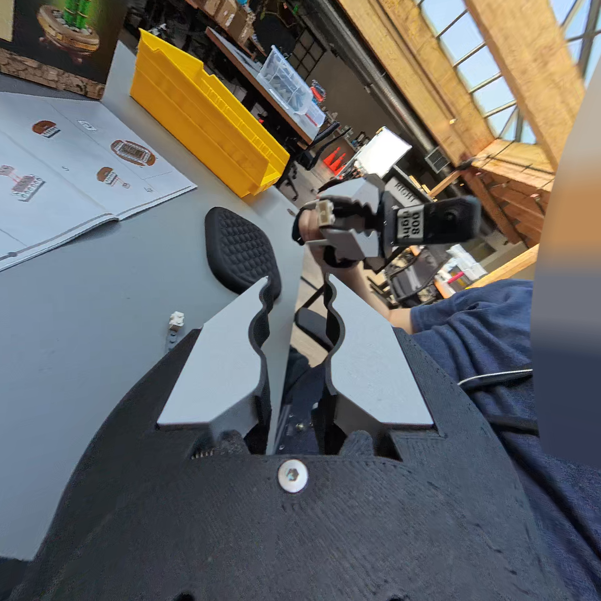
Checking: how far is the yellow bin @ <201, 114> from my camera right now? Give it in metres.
Roughly 0.466 m.
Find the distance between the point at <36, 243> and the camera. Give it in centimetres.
21.1 cm from the camera.
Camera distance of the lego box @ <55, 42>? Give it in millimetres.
Looks like 308 mm.
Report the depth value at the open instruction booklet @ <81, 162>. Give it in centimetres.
Maybe 29.6 cm.
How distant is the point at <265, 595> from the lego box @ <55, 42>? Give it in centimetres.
Approximately 53.8 cm.
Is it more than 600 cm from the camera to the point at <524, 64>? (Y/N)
N.
